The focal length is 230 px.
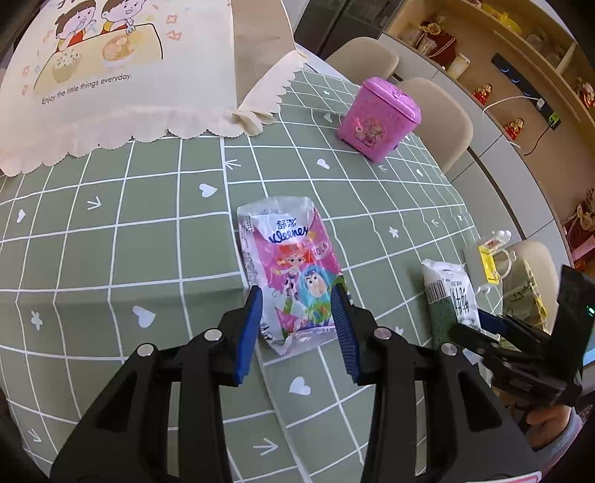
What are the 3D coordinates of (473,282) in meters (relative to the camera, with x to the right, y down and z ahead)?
(0.258, 0.066, 0.250)

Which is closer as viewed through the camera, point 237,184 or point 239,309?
point 239,309

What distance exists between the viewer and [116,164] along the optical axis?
15.2cm

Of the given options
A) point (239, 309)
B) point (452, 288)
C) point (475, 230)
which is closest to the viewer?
point (239, 309)

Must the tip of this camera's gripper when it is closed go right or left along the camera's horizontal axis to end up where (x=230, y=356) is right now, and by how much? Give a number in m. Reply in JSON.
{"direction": "left", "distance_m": 0.022}

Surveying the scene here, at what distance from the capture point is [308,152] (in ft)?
0.793

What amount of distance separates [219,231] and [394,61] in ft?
3.838

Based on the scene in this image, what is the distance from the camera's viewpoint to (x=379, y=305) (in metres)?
0.180

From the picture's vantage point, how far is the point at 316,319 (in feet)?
0.463

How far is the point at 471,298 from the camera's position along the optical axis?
0.187 meters

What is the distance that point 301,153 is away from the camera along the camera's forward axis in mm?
237

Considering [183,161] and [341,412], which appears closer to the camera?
[341,412]

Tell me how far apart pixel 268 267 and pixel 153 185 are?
11.6 centimetres

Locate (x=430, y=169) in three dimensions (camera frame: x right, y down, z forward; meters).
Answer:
(0.256, -0.126, 0.361)

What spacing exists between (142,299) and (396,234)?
240mm

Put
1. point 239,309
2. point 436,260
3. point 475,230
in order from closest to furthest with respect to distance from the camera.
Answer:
point 239,309 → point 436,260 → point 475,230

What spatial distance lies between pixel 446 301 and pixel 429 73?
44.50 inches

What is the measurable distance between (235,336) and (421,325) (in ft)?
0.620

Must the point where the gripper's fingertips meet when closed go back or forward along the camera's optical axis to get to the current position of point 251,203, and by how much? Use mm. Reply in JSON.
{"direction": "forward", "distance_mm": 42}

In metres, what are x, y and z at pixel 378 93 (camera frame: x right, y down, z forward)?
(0.095, -0.161, 0.207)

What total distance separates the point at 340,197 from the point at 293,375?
0.168m

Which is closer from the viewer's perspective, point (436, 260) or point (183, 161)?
point (183, 161)

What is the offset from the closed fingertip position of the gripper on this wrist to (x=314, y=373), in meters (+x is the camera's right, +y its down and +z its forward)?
(0.014, 0.059, 0.006)

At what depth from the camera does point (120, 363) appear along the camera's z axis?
3.69 inches

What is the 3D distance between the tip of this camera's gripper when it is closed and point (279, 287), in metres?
0.018

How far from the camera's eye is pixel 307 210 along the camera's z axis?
18.0 centimetres

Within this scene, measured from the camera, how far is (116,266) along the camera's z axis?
0.120 m
